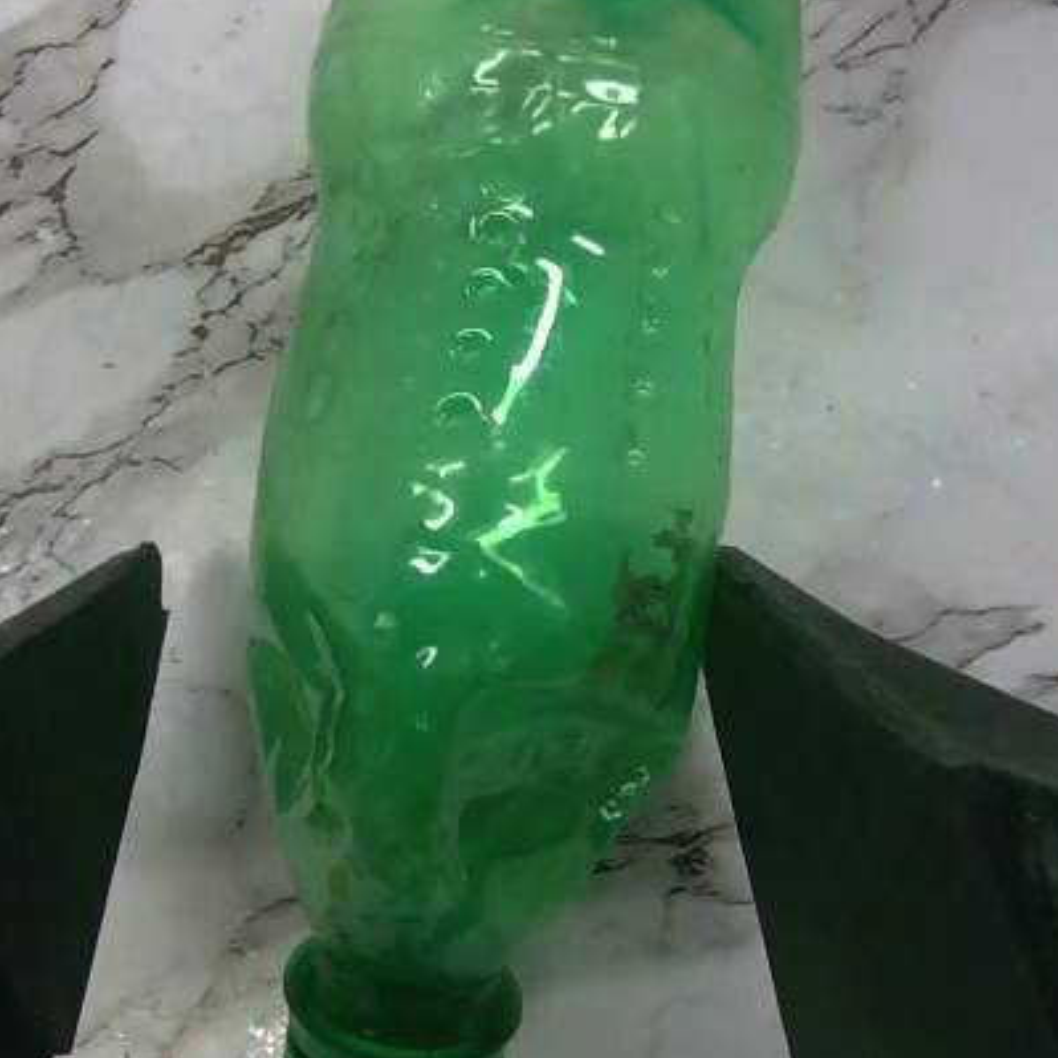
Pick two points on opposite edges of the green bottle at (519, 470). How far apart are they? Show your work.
Actual size ≈ 5.6 cm
Endpoints: (264, 436), (727, 499)
Size in pixels = sqrt((727 - 264)^2 + (499 - 436)^2) = 467 px
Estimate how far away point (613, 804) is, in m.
0.126
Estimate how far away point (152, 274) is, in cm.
17.3
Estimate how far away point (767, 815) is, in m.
0.116
